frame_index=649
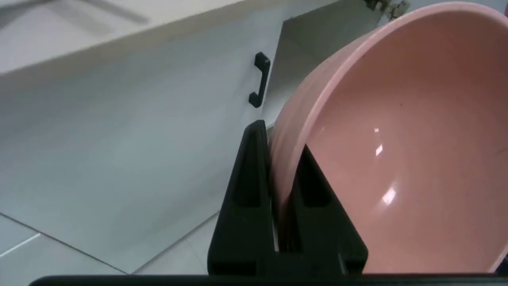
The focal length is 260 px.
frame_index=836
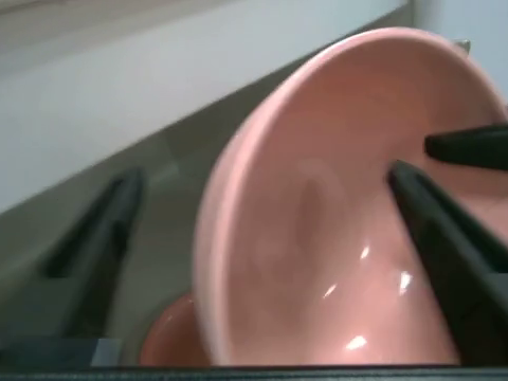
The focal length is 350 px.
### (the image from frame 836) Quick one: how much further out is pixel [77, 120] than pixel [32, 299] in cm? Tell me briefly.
5.6 cm.

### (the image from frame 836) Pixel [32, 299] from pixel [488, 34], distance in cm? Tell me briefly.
Somewhere around 35.1 cm.

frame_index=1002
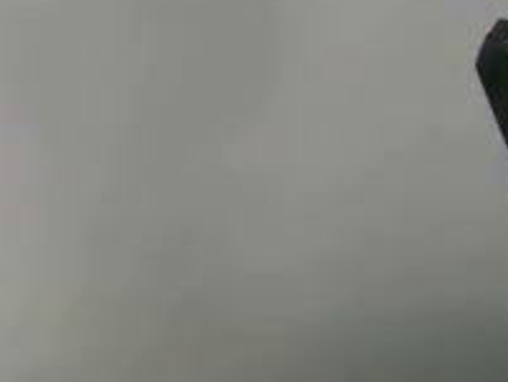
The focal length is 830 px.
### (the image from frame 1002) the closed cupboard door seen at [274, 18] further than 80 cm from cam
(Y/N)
N

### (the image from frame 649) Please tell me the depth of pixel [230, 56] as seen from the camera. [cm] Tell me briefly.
Looks like 33.5 cm.

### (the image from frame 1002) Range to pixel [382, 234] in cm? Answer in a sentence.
The depth is 45.6 cm.

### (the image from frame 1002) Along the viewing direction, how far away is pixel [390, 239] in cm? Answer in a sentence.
It's roughly 46.2 cm from the lens.

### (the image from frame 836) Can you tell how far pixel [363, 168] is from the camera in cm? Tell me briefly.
Maybe 17.6 cm.

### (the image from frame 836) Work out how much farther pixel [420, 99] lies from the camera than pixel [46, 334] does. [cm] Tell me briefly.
by 8.8 cm

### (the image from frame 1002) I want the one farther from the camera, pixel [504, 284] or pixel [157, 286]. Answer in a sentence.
My answer is pixel [504, 284].

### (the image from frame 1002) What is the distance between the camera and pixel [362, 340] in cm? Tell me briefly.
About 53.3 cm.

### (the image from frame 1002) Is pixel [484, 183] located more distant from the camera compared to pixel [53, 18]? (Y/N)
Y

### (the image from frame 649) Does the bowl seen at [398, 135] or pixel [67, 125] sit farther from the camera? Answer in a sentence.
That would be pixel [67, 125].

